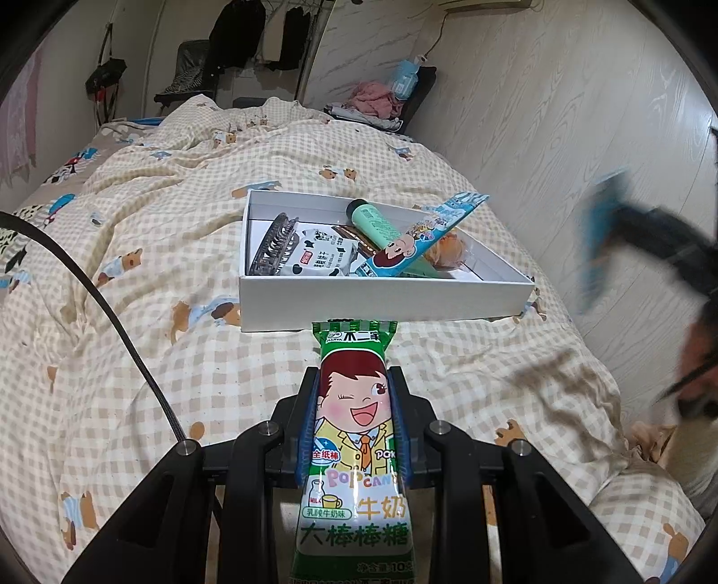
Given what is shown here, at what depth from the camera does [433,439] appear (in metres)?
0.073

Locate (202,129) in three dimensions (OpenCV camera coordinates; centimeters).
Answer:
(-42.1, -49.6, 57.1)

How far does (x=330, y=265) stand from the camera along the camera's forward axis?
0.684 feet

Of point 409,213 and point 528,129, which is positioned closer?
point 409,213

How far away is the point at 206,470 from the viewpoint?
60mm

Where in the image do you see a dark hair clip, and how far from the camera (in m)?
[272,245], 0.197 m

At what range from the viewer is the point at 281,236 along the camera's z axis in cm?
20.8

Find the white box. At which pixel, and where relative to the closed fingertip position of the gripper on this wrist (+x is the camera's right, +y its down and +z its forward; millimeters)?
(386, 297), offset (22, -41, 45)

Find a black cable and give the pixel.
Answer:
[121, 333]

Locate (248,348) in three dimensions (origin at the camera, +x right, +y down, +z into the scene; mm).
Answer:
(-60, 24, 151)

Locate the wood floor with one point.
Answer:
[561, 135]

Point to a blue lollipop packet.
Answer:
(422, 238)

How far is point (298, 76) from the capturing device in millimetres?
1789

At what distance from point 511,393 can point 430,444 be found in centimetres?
12.4

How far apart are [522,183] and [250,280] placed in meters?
1.018

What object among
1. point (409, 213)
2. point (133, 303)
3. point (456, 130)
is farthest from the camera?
point (456, 130)

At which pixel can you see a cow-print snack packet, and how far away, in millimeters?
[319,258], 216 millimeters

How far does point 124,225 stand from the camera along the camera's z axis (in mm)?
269

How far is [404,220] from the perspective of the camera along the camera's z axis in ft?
1.189

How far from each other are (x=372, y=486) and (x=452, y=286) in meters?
0.152

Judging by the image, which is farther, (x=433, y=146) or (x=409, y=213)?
(x=433, y=146)

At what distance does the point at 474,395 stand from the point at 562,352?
143 millimetres

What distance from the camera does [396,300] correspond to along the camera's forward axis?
18.0cm
